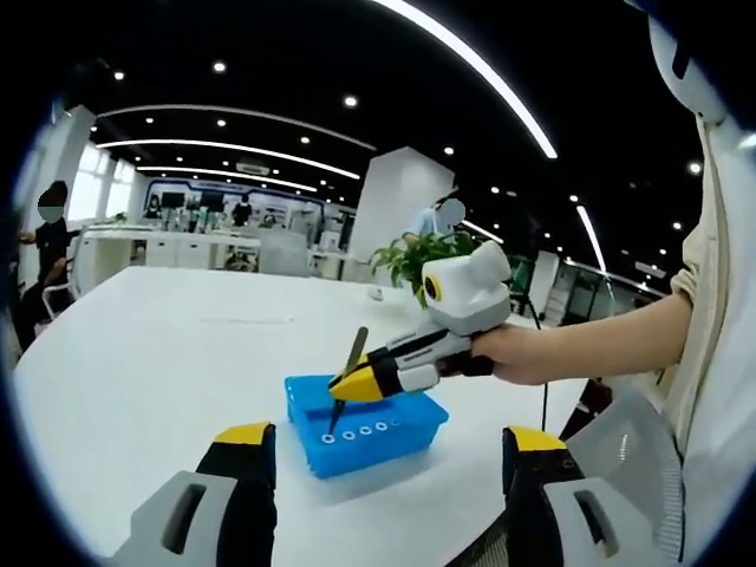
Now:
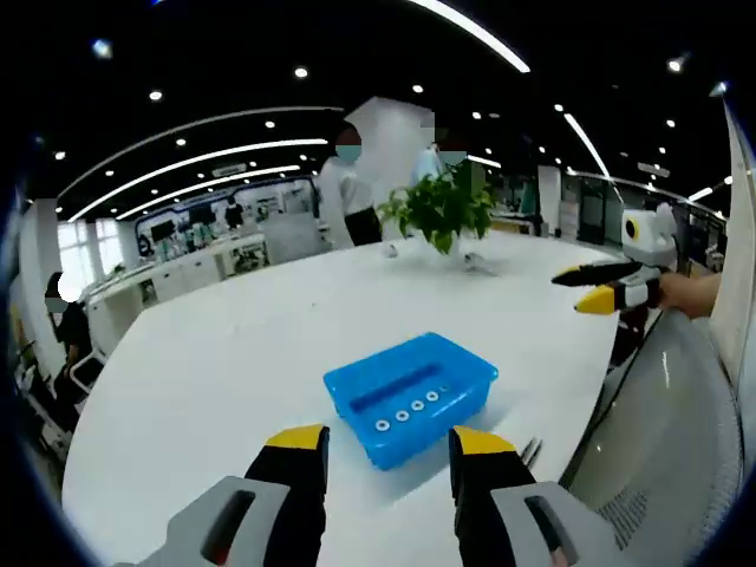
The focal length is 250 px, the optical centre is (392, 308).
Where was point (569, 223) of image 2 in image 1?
[555, 310]
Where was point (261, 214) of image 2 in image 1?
[266, 222]
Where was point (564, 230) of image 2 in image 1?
[548, 315]
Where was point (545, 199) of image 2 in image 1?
[537, 282]
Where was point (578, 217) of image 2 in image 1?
[565, 306]
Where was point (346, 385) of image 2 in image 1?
[304, 395]
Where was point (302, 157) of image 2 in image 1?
[322, 182]
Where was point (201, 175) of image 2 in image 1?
[226, 163]
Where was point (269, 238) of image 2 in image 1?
[266, 247]
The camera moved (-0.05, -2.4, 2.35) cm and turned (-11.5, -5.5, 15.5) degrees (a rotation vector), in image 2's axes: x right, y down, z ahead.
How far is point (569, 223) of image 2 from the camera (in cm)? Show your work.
Match in image 1: (555, 310)
Lens distortion: too large to triangulate
Depth ~ 408.5 cm
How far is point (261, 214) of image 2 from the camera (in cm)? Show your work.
Match in image 1: (266, 222)
Lens distortion: too large to triangulate
Depth ~ 445.2 cm
